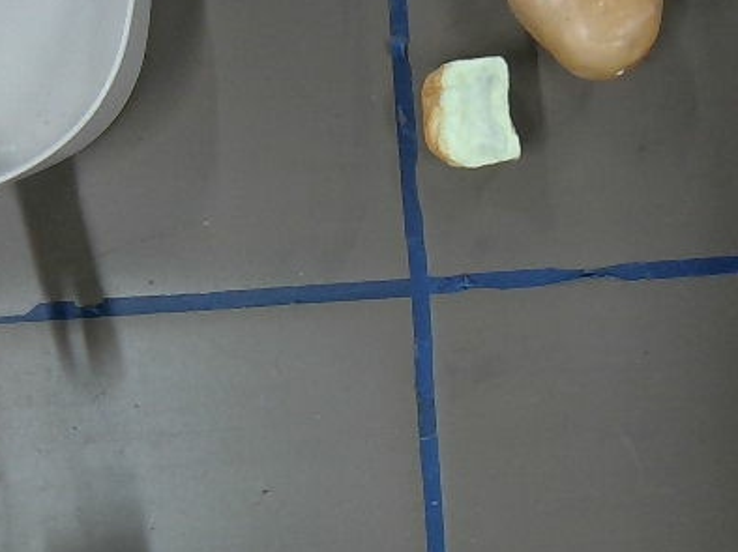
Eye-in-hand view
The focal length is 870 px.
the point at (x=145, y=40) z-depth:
18.2 inches.
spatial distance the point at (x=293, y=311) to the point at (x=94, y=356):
4.5 inches.
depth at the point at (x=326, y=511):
19.2 inches.
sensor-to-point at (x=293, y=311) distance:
18.8 inches.
